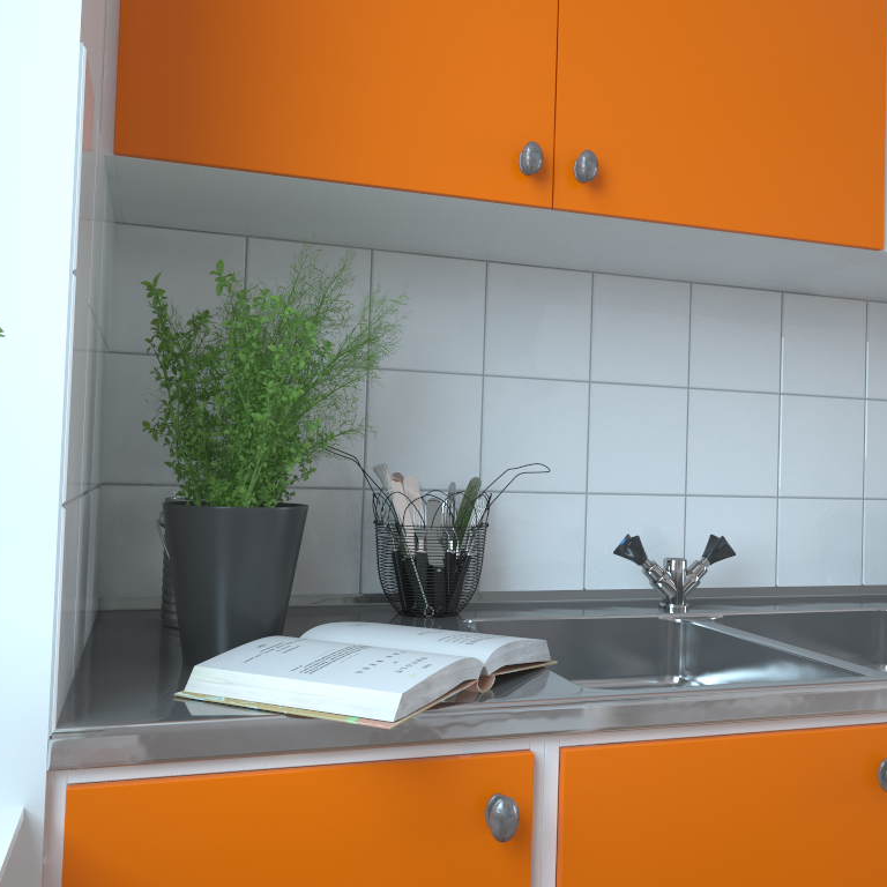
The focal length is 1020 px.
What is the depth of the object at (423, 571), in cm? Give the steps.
Opposite edges: (413, 476), (425, 615)
Actual span ≈ 20.8 cm
Apparent span = √((425 - 413)² + (615 - 476)²) = 140 px
Depth = focal length × actual span / apparent span = 1020 × 20.8 / 140 = 151.5 cm
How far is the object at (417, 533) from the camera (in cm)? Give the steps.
Opposite edges: (416, 477), (420, 580)
Actual span ≈ 15.5 cm
Apparent span = √((420 - 416)² + (580 - 477)²) = 103 px
Depth = focal length × actual span / apparent span = 1020 × 15.5 / 103 = 153.5 cm
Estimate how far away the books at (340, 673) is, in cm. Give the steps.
Opposite edges: (177, 695), (548, 651)
Actual span ≈ 37.8 cm
Apparent span = √((548 - 177)² + (695 - 651)²) = 374 px
Depth = focal length × actual span / apparent span = 1020 × 37.8 / 374 = 103.1 cm
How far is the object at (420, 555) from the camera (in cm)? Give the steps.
Opposite edges: (419, 510), (423, 610)
Actual span ≈ 14.8 cm
Apparent span = √((423 - 419)² + (610 - 510)²) = 100 px
Depth = focal length × actual span / apparent span = 1020 × 14.8 / 100 = 151.0 cm
